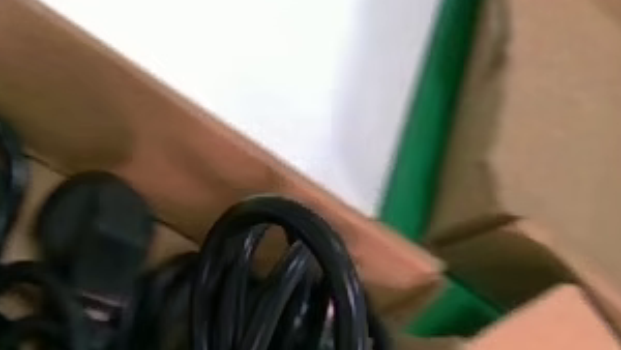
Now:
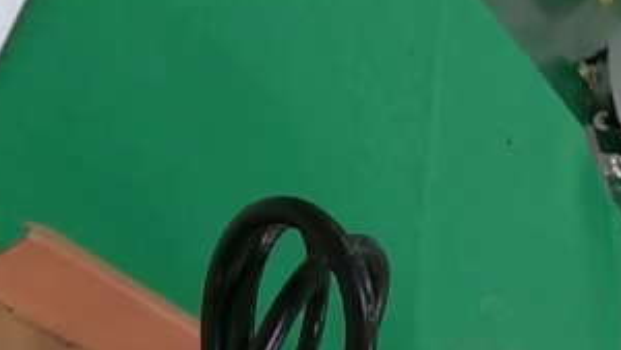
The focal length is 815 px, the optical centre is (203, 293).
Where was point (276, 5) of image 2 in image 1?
out of view
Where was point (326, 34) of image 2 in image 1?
out of view
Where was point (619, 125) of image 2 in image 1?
out of view
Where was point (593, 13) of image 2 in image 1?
out of view
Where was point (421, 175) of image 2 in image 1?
out of view
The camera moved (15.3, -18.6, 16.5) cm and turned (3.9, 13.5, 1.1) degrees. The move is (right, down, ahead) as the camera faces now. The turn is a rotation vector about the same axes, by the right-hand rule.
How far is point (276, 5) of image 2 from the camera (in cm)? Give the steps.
Match in image 1: out of view, so can't triangulate
Depth ≈ 50.7 cm
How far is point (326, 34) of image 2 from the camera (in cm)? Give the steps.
Match in image 1: out of view, so can't triangulate
Depth ≈ 53.8 cm
